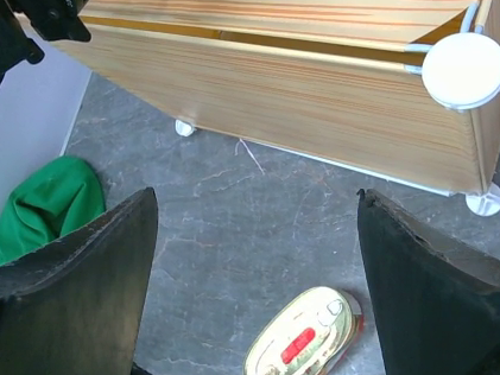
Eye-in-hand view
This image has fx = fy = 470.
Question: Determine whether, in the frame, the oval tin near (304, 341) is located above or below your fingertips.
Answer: Below.

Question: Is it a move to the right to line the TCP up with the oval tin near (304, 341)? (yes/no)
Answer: Yes.

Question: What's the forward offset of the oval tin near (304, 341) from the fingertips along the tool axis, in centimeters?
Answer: 6.9

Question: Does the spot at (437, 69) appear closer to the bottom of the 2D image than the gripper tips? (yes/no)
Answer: No.

